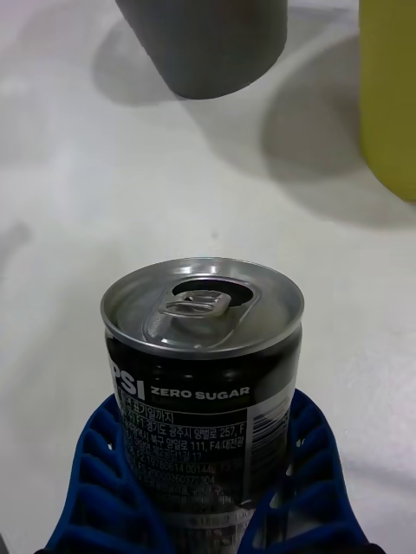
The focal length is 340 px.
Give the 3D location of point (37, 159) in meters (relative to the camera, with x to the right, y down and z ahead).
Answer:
(-0.214, -0.154, 0.434)

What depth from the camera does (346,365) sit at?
0.238 metres

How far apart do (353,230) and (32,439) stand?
0.322 m

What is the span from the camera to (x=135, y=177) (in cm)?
36.8

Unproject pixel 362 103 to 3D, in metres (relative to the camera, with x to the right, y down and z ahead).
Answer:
(0.117, -0.130, 0.248)

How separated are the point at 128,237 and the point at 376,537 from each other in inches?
11.75

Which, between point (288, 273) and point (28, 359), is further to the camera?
point (28, 359)

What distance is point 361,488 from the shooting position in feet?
0.684

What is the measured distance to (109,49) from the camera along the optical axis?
1.536ft

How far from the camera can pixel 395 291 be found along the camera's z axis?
245 mm

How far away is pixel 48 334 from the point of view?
327 mm

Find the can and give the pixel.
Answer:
[208,373]

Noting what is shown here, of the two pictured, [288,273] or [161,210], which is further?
[161,210]

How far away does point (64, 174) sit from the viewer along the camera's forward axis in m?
0.407

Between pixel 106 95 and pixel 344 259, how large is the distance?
36.6 centimetres

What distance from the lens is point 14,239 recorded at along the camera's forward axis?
393 millimetres

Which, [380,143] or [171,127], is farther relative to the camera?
[171,127]

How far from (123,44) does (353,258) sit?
42.9cm
